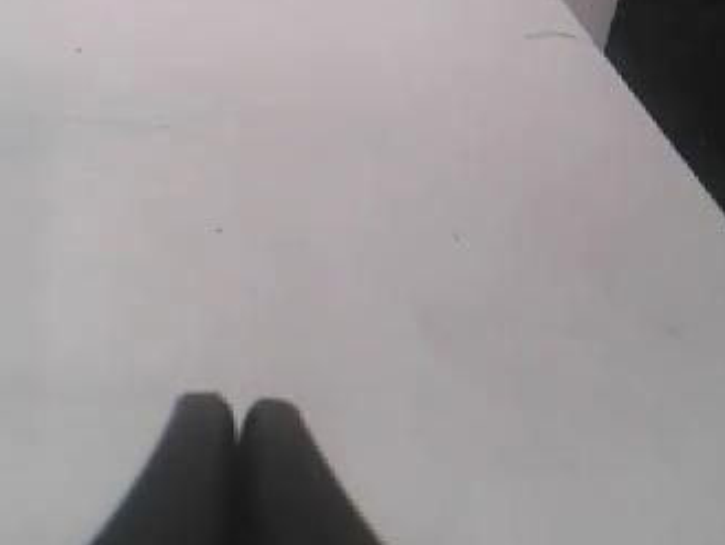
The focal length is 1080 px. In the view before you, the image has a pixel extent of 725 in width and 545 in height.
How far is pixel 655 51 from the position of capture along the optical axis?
84.87 inches

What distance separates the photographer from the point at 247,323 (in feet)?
1.262

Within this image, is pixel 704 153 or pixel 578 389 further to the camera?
pixel 704 153

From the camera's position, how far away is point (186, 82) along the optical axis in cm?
51.6

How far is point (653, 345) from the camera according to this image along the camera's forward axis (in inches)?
15.88

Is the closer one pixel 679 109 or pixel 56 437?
pixel 56 437

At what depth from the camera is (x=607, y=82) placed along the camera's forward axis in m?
0.562

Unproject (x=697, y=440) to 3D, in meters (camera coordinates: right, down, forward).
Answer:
(0.105, 0.052, 0.368)

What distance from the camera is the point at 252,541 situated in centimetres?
9.2

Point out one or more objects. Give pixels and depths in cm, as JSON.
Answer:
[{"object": "table", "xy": [199, 146], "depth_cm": 47.3}]

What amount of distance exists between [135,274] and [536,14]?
32.3 cm

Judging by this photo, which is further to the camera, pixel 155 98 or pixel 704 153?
pixel 704 153

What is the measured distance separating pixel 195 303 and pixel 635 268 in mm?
172

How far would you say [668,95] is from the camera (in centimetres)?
203.0

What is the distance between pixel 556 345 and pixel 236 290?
0.115 metres

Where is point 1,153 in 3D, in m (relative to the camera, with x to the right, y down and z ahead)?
(-0.155, -0.051, 0.451)

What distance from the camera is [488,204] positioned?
463 mm

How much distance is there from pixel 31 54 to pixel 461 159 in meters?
0.220
